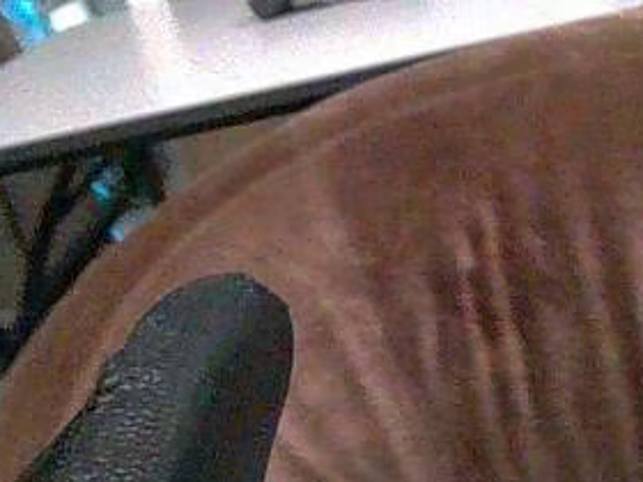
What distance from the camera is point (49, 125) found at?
87.4 centimetres

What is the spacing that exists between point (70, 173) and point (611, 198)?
1.950 feet

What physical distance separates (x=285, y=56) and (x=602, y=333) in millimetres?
415

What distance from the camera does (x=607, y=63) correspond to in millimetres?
633

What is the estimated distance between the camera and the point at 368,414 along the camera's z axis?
0.640m

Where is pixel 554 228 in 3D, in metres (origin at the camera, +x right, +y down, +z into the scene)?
(0.159, -0.008, 0.620)

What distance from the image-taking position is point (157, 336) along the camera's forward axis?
8.5 centimetres

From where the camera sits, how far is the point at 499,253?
2.066ft

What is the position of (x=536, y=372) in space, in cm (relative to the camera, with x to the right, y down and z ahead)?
(14.8, 9.1, 62.5)

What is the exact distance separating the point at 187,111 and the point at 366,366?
29.0 cm

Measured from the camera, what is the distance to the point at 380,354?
64.2cm

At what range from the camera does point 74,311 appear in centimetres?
63.2

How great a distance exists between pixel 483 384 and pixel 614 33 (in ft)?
0.878

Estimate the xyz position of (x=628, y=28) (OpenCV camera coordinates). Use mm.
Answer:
(221, -152, 654)

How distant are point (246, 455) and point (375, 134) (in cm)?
59.4

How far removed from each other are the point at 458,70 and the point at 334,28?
279 mm

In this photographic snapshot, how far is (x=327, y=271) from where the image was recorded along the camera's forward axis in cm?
64.5

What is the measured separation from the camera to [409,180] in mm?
652
